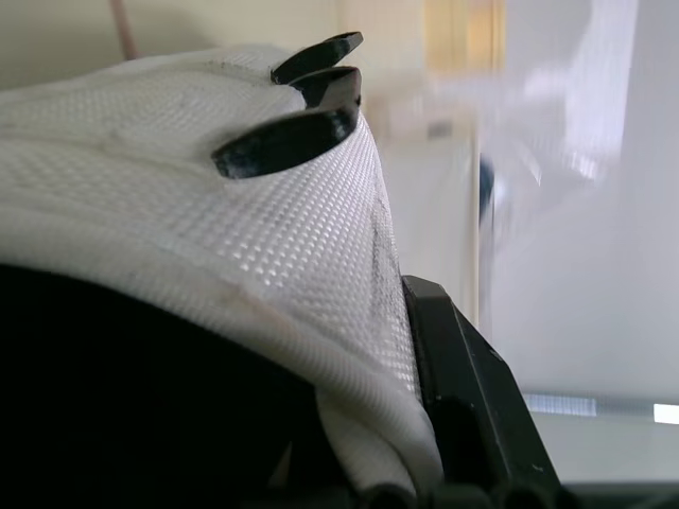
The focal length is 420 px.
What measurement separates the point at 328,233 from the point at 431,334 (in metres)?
0.024

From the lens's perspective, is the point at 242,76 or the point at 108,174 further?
the point at 242,76

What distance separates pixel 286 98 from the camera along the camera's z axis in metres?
0.080

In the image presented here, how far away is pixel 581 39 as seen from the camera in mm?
448

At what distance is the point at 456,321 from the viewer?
72 millimetres

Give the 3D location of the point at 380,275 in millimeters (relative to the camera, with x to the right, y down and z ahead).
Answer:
(6, 3, 68)

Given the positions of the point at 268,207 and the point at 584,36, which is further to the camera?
the point at 584,36

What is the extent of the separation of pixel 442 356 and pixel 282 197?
0.115 feet

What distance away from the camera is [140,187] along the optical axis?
5.7cm

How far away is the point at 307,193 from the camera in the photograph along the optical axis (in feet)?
0.212

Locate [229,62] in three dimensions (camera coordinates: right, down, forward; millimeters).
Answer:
(-28, -49, 104)

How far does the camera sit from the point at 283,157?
0.061 m

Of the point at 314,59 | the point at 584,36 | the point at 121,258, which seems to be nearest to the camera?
the point at 121,258

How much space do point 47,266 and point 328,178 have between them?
0.136 feet

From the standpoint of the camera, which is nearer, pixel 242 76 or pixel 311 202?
pixel 311 202

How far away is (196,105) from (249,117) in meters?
0.011

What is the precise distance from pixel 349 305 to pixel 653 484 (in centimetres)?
4.5

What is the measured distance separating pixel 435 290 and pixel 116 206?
5.6cm

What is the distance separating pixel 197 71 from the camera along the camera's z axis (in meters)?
0.094

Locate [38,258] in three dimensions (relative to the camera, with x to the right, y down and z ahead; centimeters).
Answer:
(-3.6, 0.0, 4.8)

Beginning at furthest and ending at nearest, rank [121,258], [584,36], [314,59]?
[584,36], [314,59], [121,258]

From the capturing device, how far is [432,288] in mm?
80

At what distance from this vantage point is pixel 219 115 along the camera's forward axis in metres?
0.072
